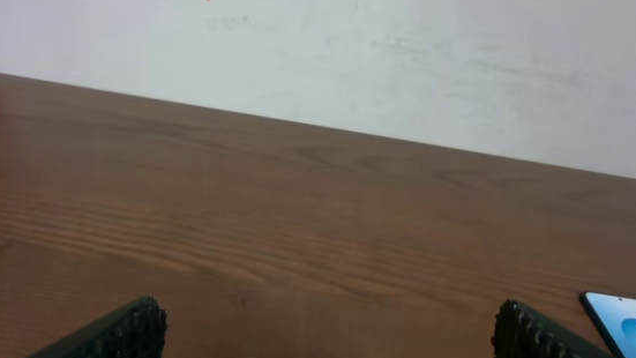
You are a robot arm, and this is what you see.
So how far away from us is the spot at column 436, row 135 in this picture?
60.8 cm.
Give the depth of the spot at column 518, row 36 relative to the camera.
52.5 cm.
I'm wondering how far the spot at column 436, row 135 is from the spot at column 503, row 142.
11.3 cm.
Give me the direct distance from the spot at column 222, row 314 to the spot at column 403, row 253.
18.3 cm.
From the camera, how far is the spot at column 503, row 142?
60.8 cm.
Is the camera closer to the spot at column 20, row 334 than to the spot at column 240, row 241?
Yes.
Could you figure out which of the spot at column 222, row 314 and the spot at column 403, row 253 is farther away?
The spot at column 403, row 253.
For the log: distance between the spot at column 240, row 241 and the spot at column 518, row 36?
47.7 cm.
